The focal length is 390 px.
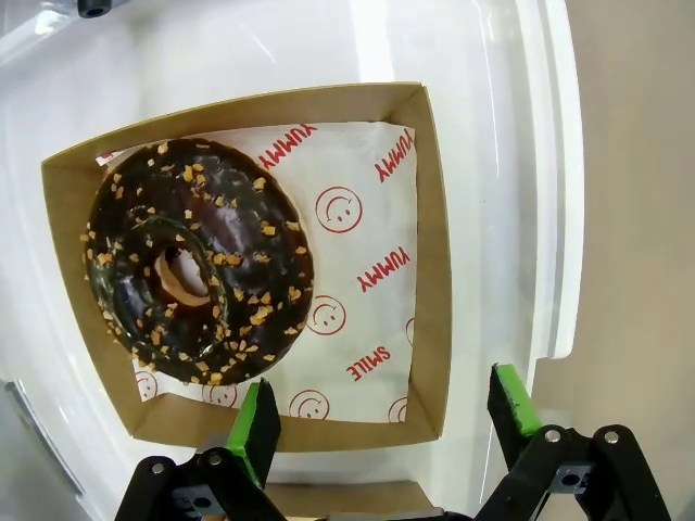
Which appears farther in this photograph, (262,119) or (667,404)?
(667,404)

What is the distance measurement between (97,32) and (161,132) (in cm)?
6.4

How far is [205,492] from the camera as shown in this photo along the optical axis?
0.301 feet

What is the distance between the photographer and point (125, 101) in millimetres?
131

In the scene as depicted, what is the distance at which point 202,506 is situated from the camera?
0.094 meters

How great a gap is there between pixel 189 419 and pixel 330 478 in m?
0.082

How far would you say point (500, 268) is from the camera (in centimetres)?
15.0

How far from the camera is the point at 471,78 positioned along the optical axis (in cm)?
12.6

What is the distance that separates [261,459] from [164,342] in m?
0.056

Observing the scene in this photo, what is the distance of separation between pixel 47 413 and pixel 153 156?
19.8 cm

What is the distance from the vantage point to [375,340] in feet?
0.533

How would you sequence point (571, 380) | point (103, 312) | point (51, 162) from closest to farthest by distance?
point (51, 162) → point (103, 312) → point (571, 380)

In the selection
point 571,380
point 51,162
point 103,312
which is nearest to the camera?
point 51,162

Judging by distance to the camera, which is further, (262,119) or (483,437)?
(483,437)

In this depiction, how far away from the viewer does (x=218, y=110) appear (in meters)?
0.115

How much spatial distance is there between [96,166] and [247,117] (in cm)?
7.1

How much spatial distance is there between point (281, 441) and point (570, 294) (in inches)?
5.29

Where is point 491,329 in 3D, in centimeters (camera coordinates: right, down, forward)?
(6.2, 2.7, 15.9)

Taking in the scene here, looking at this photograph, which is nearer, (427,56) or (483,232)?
(427,56)

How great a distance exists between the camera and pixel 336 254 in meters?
0.151

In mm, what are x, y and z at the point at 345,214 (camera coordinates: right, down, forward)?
(0, -19, 145)

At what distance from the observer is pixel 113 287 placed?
0.132m

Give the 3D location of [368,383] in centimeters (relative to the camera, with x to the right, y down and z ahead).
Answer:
(1.0, 5.2, 16.9)
